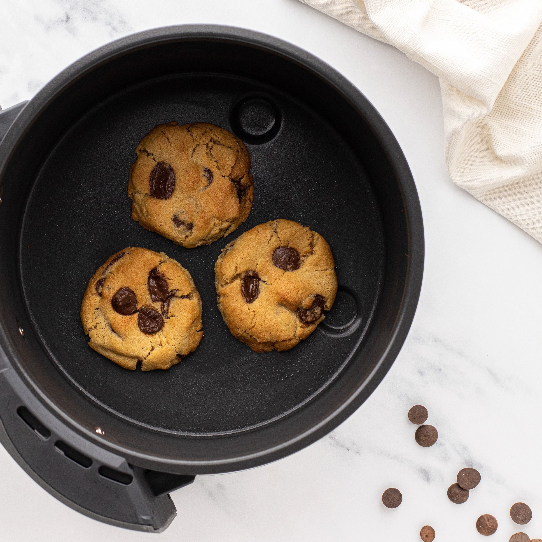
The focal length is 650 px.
The chocolate chip cookie near <276, 283> farther than the black plastic rim near <409, 233> by?
Options: 8 centimeters | 2 centimeters | 1 centimeter | 4 centimeters
8 centimeters
What distance separates the black air fryer from the camera?
Options: 18 centimeters | 42 centimeters | 27 centimeters | 64 centimeters
42 centimeters
Using depth, how far is the black air fryer near <78, 216> from the black plastic rim near <409, 233>?
Options: 10 centimeters | 20 centimeters
20 centimeters
